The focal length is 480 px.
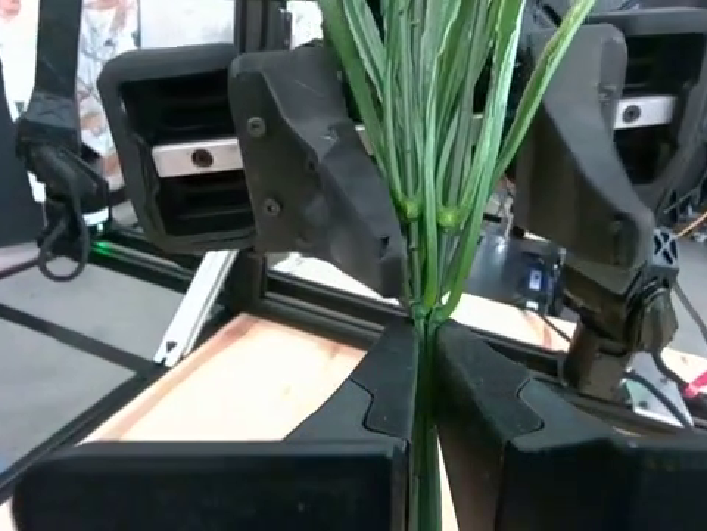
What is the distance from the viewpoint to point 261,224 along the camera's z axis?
0.148 metres

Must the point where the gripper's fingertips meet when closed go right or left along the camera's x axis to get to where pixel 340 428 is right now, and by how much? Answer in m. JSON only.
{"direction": "left", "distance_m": 0.020}

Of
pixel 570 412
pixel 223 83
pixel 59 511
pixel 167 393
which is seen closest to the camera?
pixel 59 511

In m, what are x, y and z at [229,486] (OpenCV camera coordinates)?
(-0.009, 0.016, 0.036)

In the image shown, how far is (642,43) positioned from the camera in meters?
0.147

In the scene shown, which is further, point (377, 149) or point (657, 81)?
point (657, 81)

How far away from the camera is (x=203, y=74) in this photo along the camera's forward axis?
140 millimetres

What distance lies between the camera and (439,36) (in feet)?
0.331

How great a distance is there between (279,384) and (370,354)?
358 millimetres

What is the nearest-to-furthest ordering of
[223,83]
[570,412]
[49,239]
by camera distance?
[570,412], [223,83], [49,239]

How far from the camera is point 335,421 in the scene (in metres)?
0.062

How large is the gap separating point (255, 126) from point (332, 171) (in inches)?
1.45

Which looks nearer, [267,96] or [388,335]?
[388,335]

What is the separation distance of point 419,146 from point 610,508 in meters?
0.079

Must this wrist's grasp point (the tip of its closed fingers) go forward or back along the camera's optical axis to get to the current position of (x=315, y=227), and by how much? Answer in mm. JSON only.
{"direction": "forward", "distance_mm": 30}

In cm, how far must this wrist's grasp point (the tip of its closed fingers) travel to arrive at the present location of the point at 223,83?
9.9

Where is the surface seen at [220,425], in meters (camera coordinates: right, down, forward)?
(-0.102, 0.123, 0.375)

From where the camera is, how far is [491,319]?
56.8 cm

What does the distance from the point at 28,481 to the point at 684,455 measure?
0.049 meters

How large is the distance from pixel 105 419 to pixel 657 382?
0.480 metres

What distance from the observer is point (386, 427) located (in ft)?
0.198

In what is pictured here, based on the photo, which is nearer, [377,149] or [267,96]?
[377,149]

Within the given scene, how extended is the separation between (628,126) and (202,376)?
377 millimetres

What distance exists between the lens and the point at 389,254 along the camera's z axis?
3.69 inches

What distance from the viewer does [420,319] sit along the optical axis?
0.100m

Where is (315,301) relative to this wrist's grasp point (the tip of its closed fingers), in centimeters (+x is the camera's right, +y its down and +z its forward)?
(-5.9, 2.3, 43.3)

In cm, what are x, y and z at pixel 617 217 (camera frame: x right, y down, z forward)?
(5.1, -0.9, 8.9)
